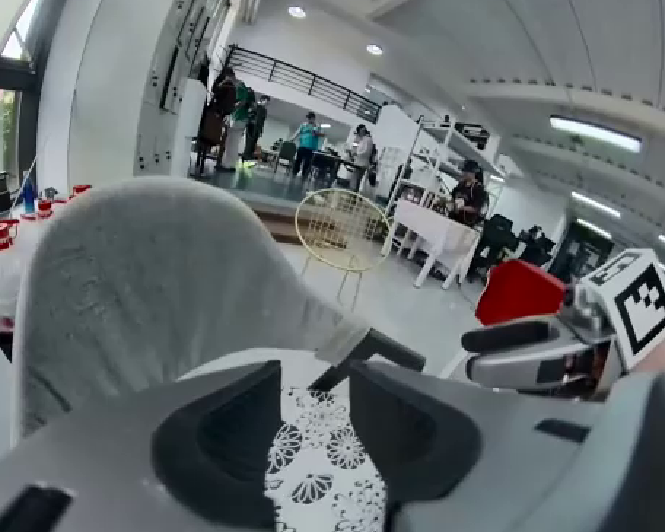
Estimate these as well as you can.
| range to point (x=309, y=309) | 36 centimetres |
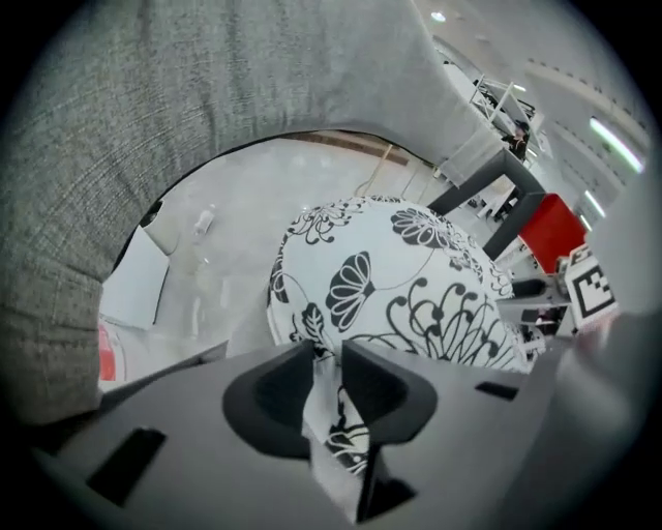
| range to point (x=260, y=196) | 82 centimetres |
